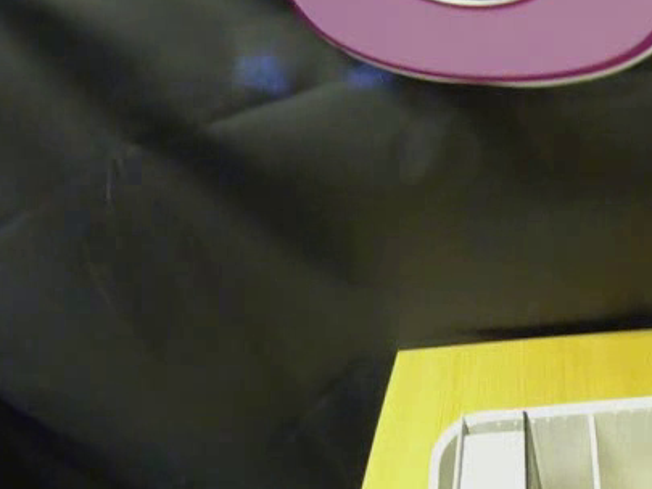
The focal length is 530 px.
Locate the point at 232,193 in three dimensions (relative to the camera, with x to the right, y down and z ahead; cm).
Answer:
(-7.8, -5.0, 42.4)

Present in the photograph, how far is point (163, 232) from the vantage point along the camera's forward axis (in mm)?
439

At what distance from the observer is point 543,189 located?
1.194 ft

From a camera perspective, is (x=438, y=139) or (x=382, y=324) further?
(x=382, y=324)

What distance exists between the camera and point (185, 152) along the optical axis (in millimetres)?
403

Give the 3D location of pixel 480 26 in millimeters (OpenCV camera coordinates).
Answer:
(78, -159, 288)

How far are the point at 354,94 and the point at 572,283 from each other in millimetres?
260

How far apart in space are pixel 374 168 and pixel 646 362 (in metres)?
0.33

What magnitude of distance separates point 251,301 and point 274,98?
21.5 cm

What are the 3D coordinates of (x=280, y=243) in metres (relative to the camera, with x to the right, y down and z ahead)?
(-0.039, -0.002, 0.450)

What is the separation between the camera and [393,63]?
324mm

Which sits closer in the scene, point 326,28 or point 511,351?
point 326,28

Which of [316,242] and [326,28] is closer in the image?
[326,28]

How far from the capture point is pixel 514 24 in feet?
0.91

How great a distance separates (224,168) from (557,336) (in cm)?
36.1

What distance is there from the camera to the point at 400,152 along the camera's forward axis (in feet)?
1.23

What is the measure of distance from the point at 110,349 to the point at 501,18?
16.90 inches

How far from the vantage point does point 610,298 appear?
0.41 m

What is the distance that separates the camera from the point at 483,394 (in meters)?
0.46

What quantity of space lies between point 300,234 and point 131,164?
0.537 feet

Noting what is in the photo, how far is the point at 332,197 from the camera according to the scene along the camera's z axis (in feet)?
1.36
